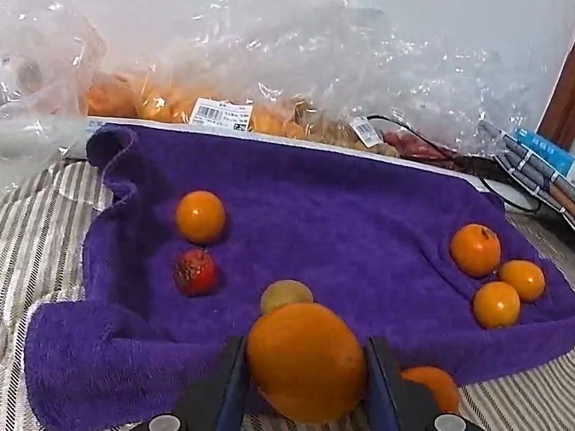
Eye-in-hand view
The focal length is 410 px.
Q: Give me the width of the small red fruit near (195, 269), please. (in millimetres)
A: About 24mm, judging by the image.
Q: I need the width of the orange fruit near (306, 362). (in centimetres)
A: I'd estimate 3.1cm.
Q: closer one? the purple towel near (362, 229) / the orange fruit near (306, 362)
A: the orange fruit
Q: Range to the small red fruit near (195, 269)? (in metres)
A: Somewhere near 0.208m.
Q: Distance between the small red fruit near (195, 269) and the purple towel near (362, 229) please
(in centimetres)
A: They're about 15.5cm apart.
